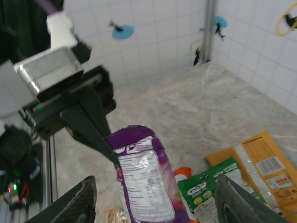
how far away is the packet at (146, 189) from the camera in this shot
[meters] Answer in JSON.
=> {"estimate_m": 0.163}
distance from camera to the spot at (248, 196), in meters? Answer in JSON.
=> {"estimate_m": 0.068}
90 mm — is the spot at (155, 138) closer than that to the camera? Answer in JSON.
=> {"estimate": false}
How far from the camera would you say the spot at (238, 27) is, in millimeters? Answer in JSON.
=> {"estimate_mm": 706}
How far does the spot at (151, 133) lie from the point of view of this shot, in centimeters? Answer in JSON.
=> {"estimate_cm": 16.5}
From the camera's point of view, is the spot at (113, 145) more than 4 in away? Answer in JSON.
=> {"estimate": true}
